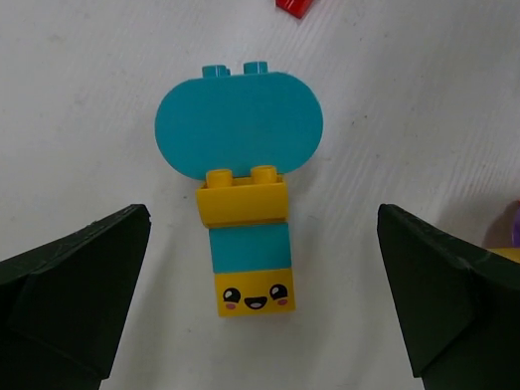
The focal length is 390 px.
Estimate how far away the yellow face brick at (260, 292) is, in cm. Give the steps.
True size: about 3.1 cm
Edges: (216, 296), (292, 290)
Apparent size = sqrt((292 - 216)^2 + (296 - 290)^2) = 76 px
Distance = focal length * true size / apparent size = 390 * 3.1 / 76 = 15.9 cm
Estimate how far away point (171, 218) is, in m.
0.19
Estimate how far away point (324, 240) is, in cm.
19.1
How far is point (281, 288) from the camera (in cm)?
15.5
